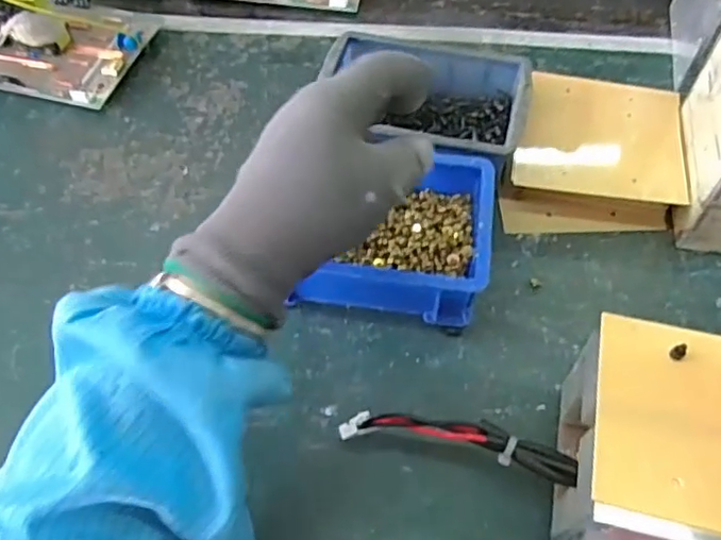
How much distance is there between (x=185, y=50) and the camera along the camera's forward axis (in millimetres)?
547

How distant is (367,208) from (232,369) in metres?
0.092

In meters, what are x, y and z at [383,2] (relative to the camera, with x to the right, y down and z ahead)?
(0.021, -0.243, 0.574)

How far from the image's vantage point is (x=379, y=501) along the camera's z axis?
0.345 m

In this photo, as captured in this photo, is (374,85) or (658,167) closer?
(374,85)

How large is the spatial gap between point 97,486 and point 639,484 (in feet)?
0.695

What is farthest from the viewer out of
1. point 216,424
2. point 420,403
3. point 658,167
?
point 658,167

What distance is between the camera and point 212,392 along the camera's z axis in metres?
0.232

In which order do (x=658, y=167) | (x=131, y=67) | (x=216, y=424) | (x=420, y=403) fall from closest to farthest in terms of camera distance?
(x=216, y=424) < (x=420, y=403) < (x=658, y=167) < (x=131, y=67)

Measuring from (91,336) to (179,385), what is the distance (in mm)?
44

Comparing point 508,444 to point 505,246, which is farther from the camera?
point 505,246

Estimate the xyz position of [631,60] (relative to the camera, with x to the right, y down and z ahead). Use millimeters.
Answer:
(226, -175, 527)

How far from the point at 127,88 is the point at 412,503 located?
15.64 inches

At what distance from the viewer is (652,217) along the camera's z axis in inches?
17.32

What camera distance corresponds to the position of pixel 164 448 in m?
0.246

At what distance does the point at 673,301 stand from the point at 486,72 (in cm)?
20.3

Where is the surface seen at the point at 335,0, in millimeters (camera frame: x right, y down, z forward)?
(-22, -241, 564)

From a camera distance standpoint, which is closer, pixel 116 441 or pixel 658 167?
pixel 116 441

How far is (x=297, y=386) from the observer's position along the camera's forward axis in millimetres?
379

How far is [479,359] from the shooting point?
0.388 m

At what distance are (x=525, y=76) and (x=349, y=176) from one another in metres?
0.224

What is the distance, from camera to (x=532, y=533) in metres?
0.331

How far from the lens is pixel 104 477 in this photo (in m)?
0.230
